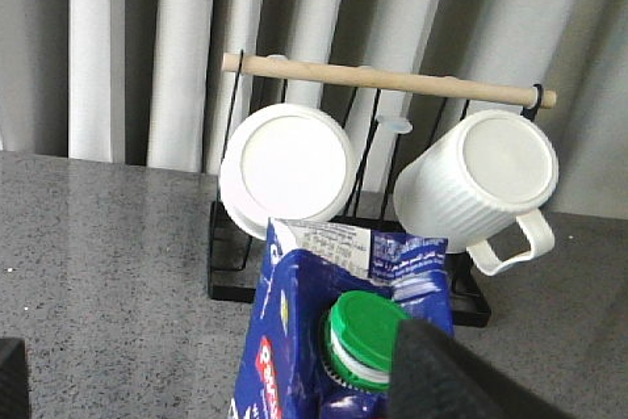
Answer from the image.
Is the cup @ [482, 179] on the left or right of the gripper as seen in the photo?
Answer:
Right
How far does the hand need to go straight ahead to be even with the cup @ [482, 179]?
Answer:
30.3 centimetres
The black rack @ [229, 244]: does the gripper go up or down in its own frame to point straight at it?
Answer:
Down
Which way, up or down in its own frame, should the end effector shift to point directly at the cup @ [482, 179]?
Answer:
Down
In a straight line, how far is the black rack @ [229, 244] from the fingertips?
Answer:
44.5 centimetres
